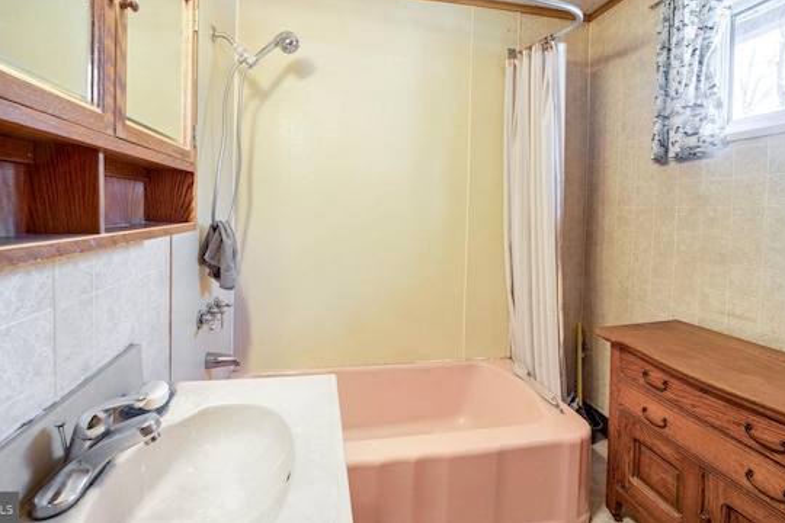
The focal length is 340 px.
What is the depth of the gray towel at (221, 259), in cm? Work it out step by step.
Endpoints: (222, 220), (221, 288)
Physical size ≈ 27.3 cm
Size in the image = √((222 − 221)² + (288 − 220)²) = 68 px
Depth = focal length × physical size / size in the image = 340 × 27.3 / 68 = 136.5 cm
